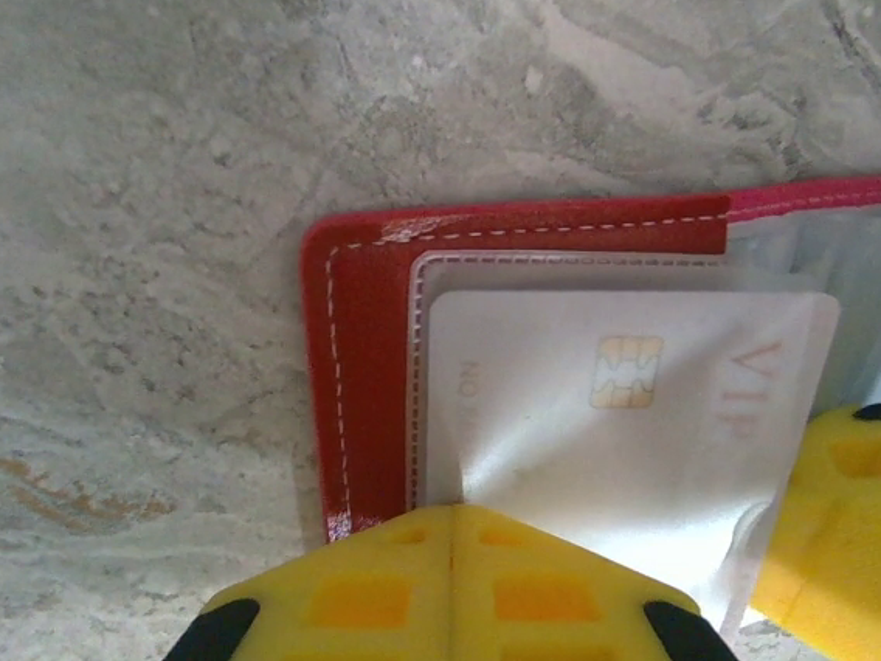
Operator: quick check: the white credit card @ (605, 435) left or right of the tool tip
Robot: right
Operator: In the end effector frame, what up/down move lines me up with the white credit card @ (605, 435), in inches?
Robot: 0.7 up
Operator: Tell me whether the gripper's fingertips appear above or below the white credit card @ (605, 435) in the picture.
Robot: below
